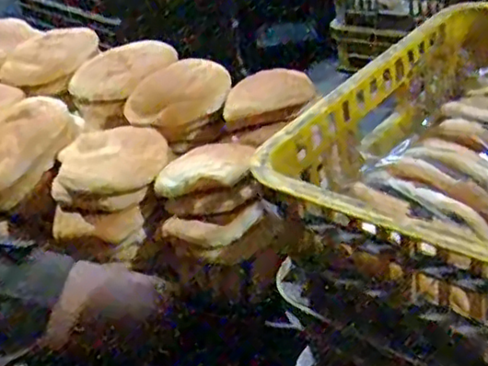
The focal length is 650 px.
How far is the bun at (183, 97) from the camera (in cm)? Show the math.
Endpoints: (128, 121), (228, 71)
Physical size ≈ 16.5 cm
Size in pixels = √((228 - 128)² + (121 - 71)²) = 112 px
Distance from the camera = focal length · physical size / size in pixels = 650 · 16.5 / 112 = 95.8 cm
